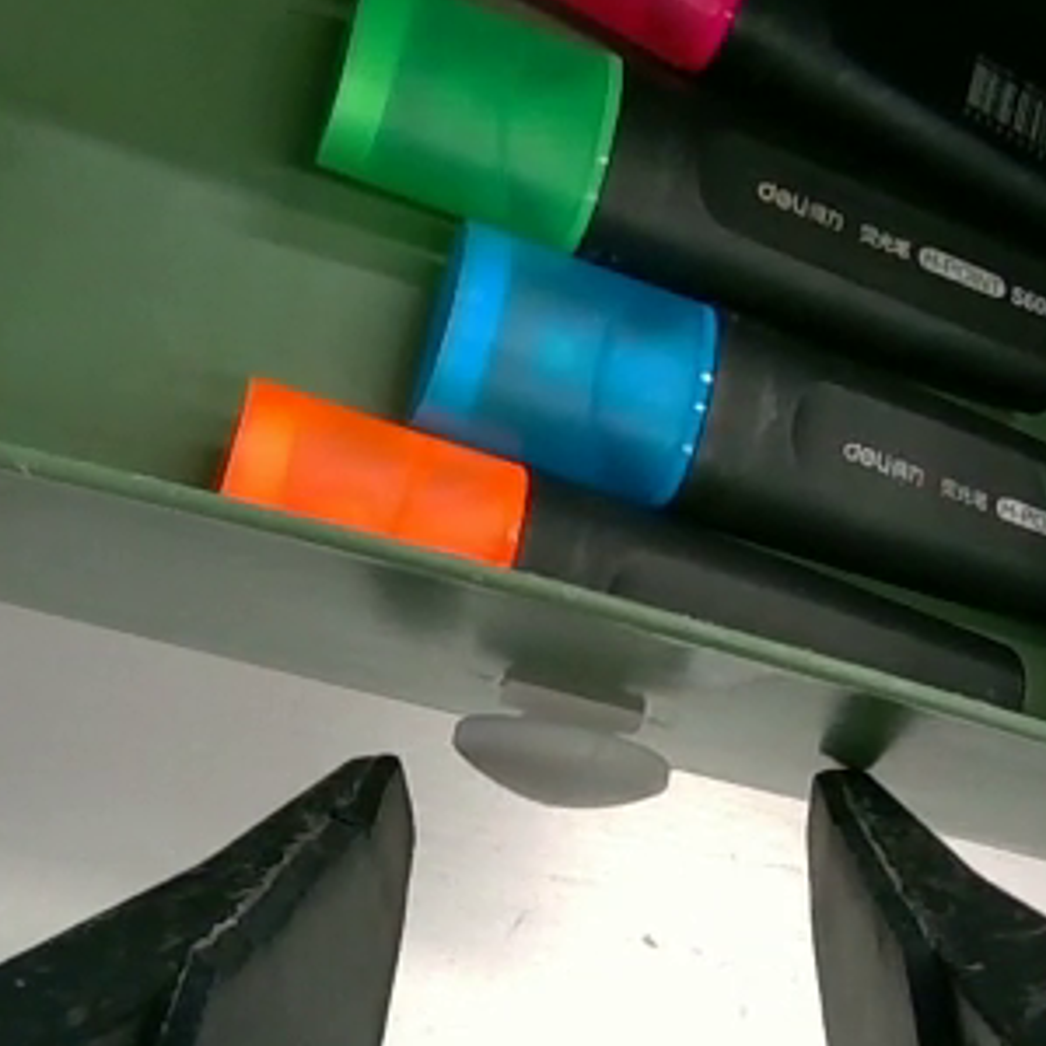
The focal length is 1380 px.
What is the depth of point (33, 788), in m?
0.279
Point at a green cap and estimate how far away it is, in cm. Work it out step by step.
Pixel: (474, 113)
Edges: (344, 65), (604, 160)
Apparent size = √((604 - 344)² + (160 - 65)²) = 277 px
True size ≈ 3.1 cm
Distance from the camera = focal length · true size / apparent size = 1380 · 3.1 / 277 = 15.4 cm
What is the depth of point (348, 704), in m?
0.304
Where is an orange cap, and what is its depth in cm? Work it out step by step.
Pixel: (334, 463)
Edges: (235, 435), (524, 518)
Apparent size = √((524 - 235)² + (518 - 435)²) = 301 px
True size ≈ 3.3 cm
Distance from the camera = focal length · true size / apparent size = 1380 · 3.3 / 301 = 15.1 cm
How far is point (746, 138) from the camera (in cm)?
17.5
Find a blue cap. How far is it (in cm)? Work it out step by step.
Pixel: (575, 369)
Edges: (432, 320), (706, 417)
Apparent size = √((706 - 432)² + (417 - 320)²) = 291 px
True size ≈ 3.4 cm
Distance from the camera = focal length · true size / apparent size = 1380 · 3.4 / 291 = 16.1 cm
